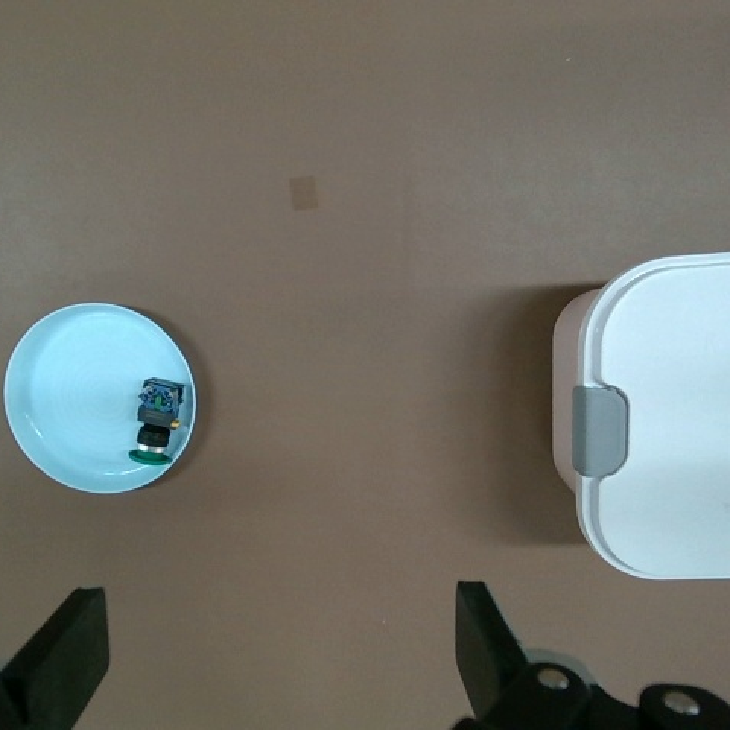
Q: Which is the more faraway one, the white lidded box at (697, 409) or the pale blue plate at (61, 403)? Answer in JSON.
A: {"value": "pale blue plate"}
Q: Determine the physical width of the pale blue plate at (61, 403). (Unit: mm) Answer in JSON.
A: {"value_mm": 183}
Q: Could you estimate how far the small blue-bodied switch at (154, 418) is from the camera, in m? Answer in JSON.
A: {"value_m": 0.548}
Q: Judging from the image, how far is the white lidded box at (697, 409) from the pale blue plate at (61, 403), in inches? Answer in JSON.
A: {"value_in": 21.4}
